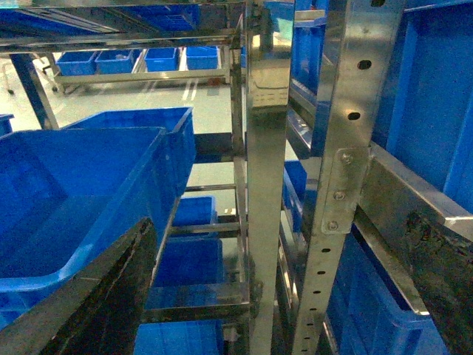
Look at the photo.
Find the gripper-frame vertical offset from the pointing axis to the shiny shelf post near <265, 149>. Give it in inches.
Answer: 1.6 down
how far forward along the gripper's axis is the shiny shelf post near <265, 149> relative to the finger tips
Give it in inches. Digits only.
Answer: 7.2
